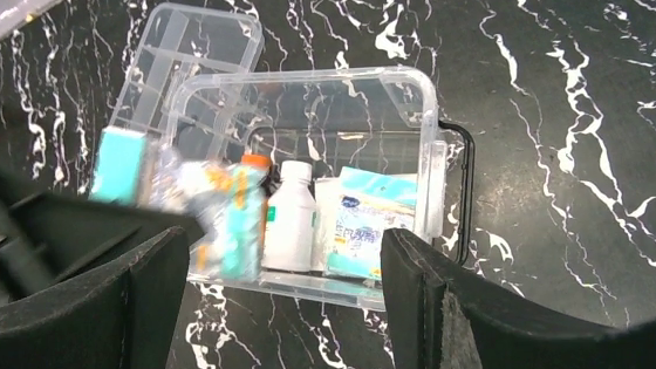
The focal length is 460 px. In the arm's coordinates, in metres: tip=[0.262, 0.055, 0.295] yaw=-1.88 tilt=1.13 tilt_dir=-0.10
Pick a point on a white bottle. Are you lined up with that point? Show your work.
White bottle: pixel (291, 214)
Going straight down, the gripper lands at: (423, 264)
Error right in the picture ≈ -0.107 m
Error up in the picture ≈ 0.045 m
Picture right, in the arm's axes = (cos(yaw), sin(yaw)) = (cos(-1.88), sin(-1.88)) = (-0.304, -0.953)
Picture up, in the arm's axes = (-sin(yaw), cos(yaw)) = (0.953, -0.304)
Move = error right * picture right + error up * picture up = -0.107 * (-0.304, -0.953) + 0.045 * (0.953, -0.304) = (0.075, 0.088) m
Target = tip + move = (0.262, 0.055) + (0.075, 0.088) = (0.337, 0.143) m
Distance to move = sqrt(0.075^2 + 0.088^2) = 0.116 m
Lined up (within 0.02 m)? 0.116 >= 0.02, so no
